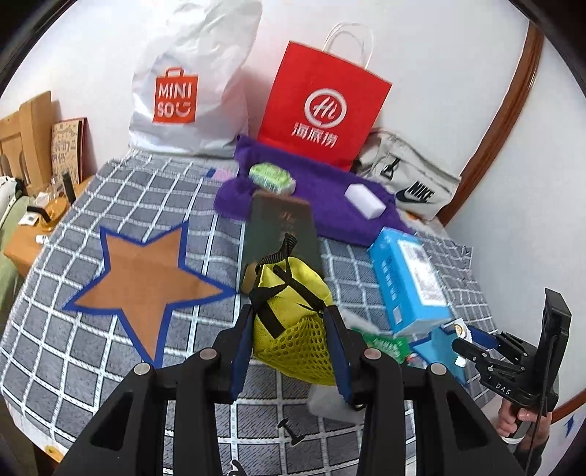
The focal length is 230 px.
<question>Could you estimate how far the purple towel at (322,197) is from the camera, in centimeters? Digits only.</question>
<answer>42.4</answer>
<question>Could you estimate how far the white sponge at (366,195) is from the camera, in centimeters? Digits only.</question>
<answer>44.2</answer>
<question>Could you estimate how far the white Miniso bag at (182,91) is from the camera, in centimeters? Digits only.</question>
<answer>26.1</answer>
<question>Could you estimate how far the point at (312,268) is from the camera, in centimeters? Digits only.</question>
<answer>21.8</answer>
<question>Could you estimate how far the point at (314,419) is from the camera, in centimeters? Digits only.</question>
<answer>17.6</answer>
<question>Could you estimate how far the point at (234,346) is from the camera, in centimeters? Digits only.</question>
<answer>8.5</answer>
